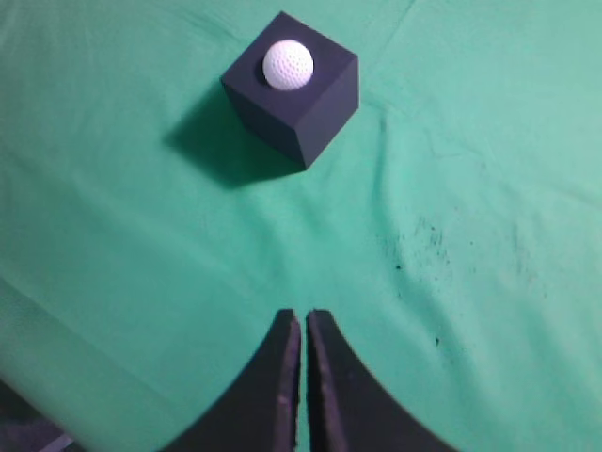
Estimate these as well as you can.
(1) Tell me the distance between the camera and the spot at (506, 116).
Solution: The range from the camera to the spot at (506, 116) is 421 mm.
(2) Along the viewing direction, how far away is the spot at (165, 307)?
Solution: The spot at (165, 307) appears at a camera distance of 401 mm.
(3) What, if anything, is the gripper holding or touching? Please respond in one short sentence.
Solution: The gripper does not appear to be holding or touching any object.
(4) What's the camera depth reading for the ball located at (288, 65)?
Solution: The scene depth at the ball located at (288, 65) is 356 mm.
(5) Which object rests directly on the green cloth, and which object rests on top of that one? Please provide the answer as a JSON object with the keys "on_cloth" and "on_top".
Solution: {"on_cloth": "dark block", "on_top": "white ball"}
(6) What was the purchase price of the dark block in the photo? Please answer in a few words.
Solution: The photo cannot show that.
